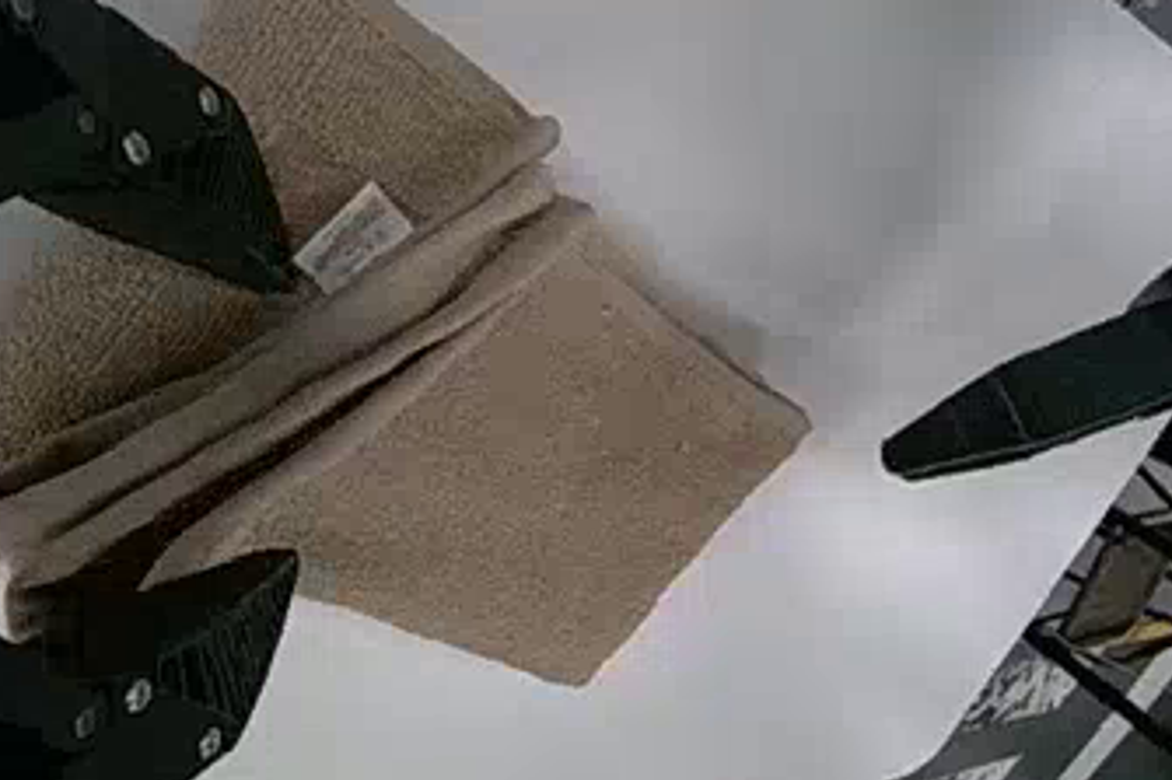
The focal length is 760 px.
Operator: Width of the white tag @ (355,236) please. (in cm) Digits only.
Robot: 1.7
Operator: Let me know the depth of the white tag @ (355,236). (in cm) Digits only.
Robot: 23.7
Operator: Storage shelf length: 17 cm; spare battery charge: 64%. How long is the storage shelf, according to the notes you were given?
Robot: The storage shelf is 17 cm long.
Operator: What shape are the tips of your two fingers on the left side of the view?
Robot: They taper to a point, a bit like wedges.
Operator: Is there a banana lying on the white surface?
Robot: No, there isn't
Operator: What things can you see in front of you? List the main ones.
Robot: Folded cloth, tag, white surface, black gripper fingers
